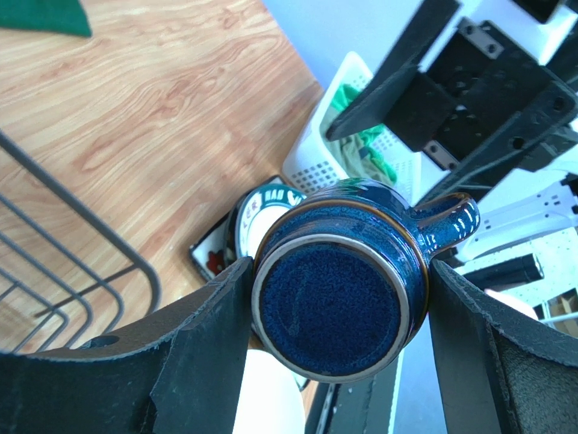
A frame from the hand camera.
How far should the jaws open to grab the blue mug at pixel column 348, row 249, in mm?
About 57 mm.
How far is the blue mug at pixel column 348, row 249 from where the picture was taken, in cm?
I'd say 11.3 cm.
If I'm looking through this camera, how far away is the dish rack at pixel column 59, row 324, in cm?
The dish rack at pixel column 59, row 324 sits about 29.6 cm away.
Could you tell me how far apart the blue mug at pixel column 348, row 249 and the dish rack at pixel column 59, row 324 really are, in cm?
I'd say 29.5 cm.
